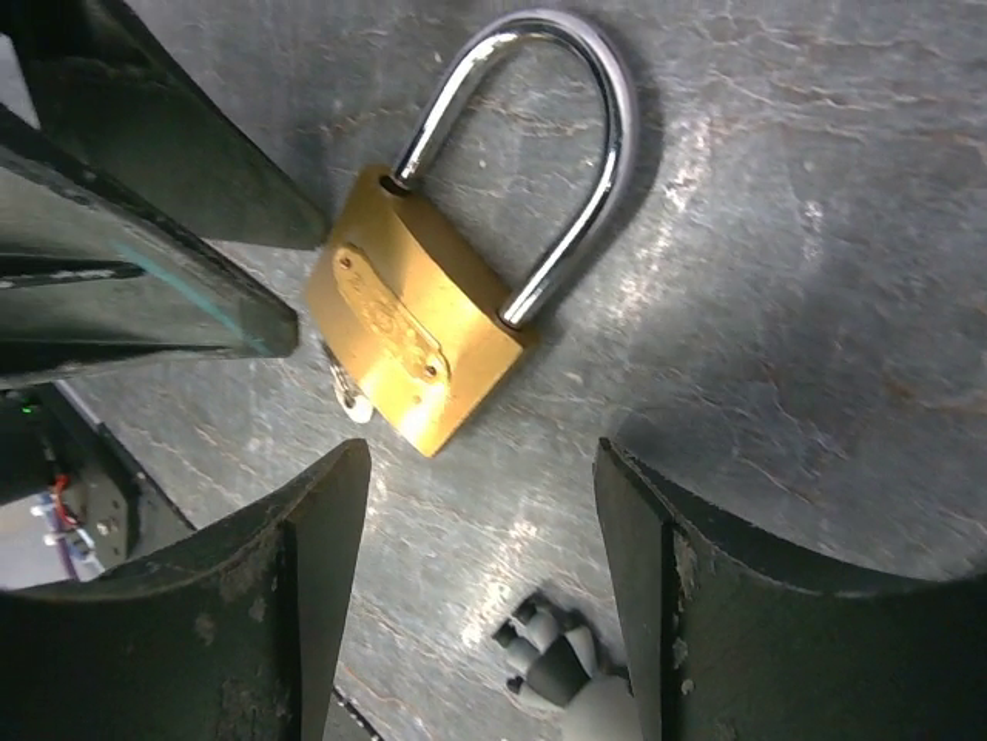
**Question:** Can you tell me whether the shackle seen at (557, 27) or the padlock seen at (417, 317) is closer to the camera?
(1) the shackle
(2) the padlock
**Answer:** (1)

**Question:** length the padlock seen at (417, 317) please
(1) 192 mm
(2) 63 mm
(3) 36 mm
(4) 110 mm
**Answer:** (4)

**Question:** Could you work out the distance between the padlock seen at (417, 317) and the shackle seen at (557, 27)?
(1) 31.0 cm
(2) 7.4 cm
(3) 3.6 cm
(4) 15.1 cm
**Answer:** (2)

